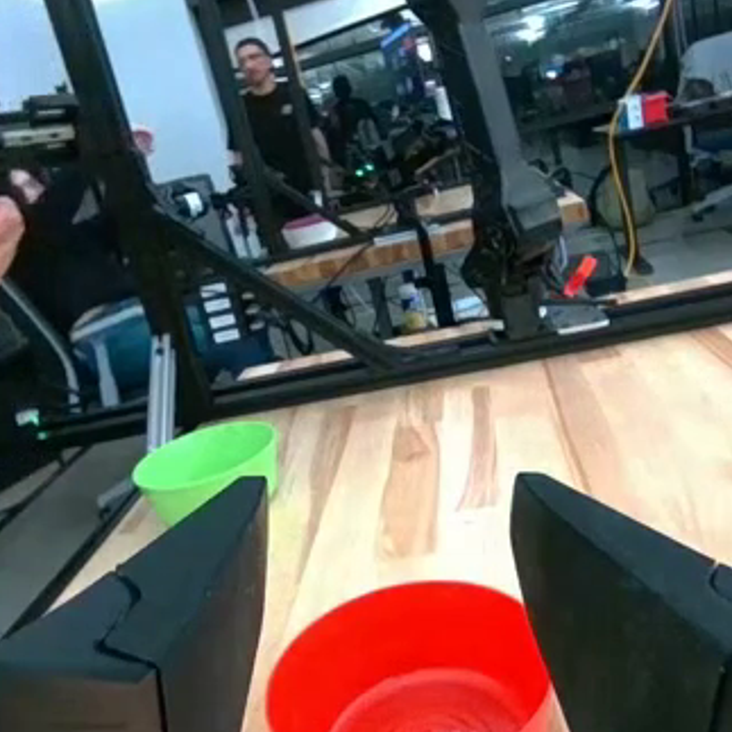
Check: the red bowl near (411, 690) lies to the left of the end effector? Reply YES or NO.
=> NO
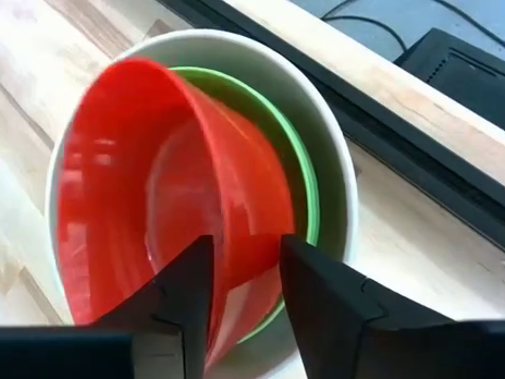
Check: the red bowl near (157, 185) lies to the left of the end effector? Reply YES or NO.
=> YES
